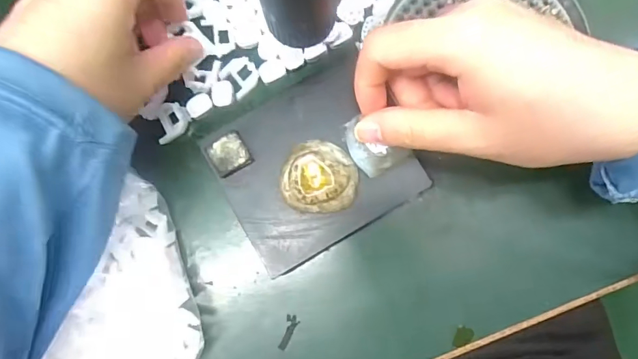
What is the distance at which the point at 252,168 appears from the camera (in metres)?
0.252

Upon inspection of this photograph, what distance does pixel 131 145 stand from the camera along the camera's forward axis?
0.726 feet

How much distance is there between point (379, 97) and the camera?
0.756 ft

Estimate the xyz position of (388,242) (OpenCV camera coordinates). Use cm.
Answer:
(4.2, 3.8, 26.7)

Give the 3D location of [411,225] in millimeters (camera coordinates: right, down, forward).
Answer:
(56, 28, 267)

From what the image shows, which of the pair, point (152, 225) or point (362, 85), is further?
point (152, 225)

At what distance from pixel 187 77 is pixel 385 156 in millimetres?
134

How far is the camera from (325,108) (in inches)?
10.01

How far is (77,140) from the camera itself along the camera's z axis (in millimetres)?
186

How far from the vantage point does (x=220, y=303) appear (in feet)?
0.907

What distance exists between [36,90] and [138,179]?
0.094 meters

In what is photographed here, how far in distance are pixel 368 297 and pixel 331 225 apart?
5.5 centimetres

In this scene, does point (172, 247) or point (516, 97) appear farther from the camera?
point (172, 247)

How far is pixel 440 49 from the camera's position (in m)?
0.192

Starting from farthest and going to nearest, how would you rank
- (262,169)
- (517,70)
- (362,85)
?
1. (262,169)
2. (362,85)
3. (517,70)

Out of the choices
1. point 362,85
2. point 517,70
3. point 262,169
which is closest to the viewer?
point 517,70

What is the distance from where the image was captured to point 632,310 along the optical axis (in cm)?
94.5

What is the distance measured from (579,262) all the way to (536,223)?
0.032 metres

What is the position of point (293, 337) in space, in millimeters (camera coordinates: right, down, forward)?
(-15, 95, 265)

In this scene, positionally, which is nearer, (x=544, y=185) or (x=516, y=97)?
(x=516, y=97)

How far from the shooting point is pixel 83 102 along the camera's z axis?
18.5 centimetres

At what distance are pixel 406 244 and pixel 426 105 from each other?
8.5 centimetres

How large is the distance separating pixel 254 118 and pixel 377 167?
0.254 feet
